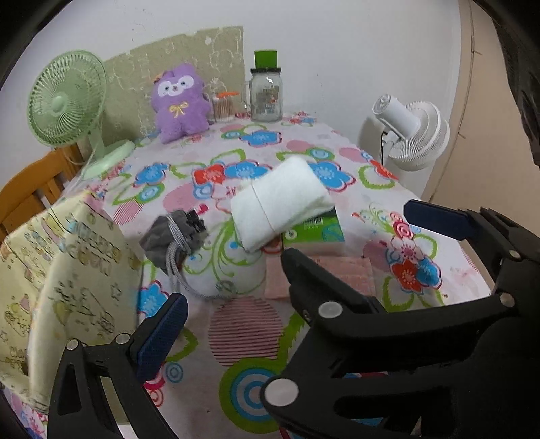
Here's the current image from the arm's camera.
Toward the green tissue pack, the white fan must move in the image in this vertical direction: down.
Looking at the image, the grey drawstring pouch is positioned relative to the white fan in this vertical direction: down.
The answer for where the white fan is vertically in the image relative to the folded white towel at pixel [280, 203] is up.
Toward the purple plush, the green tissue pack must move in the image in this vertical direction: up.
For the green tissue pack to get to the white fan, it must be dragged across the image to the right.
